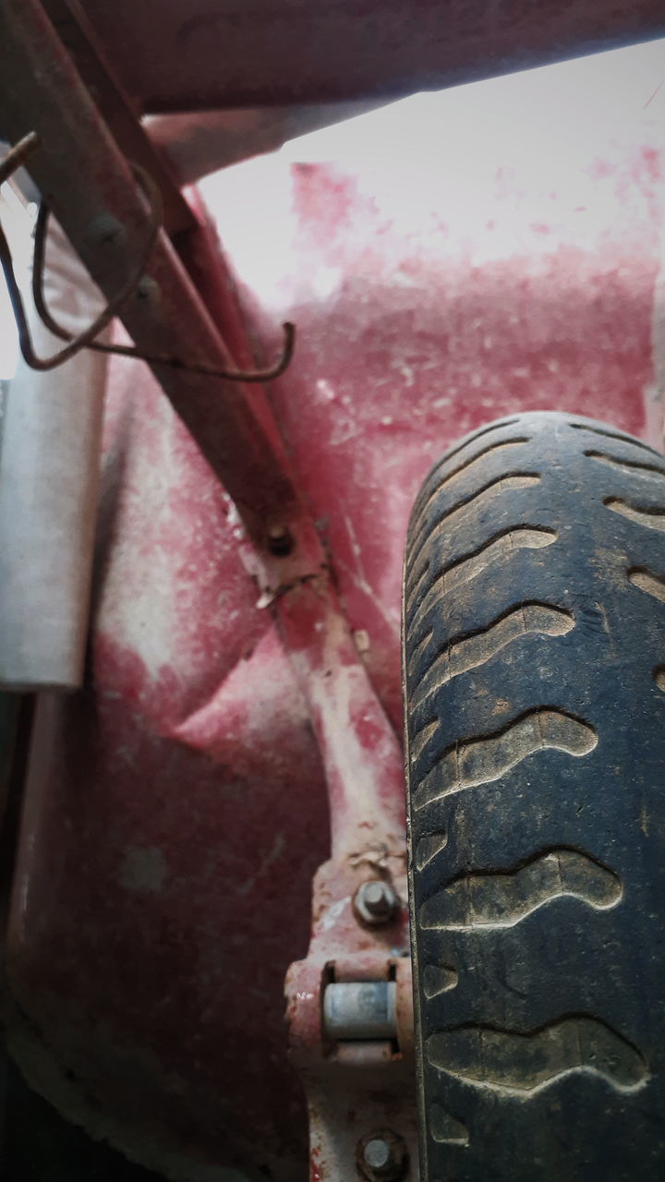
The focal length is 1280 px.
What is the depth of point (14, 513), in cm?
73.6
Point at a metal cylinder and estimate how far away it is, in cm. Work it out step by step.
Position in the image: (360, 1011)
Edges: (323, 1012), (395, 1008)
Span in pixels = sqrt((395 - 323)^2 + (1012 - 1008)^2) = 72 px
True span ≈ 2.9 cm
Distance from the camera = focal length * true span / span in pixels = 1280 * 2.9 / 72 = 51.6 cm
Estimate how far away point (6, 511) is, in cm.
73.7
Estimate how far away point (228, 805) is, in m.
0.72
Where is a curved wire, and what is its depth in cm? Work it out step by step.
Position in the image: (129, 347)
Edges: (32, 277), (269, 380)
Span in pixels = sqrt((269 - 32)^2 + (380 - 277)^2) = 258 px
True span ≈ 12.5 cm
Distance from the camera = focal length * true span / span in pixels = 1280 * 12.5 / 258 = 62.0 cm
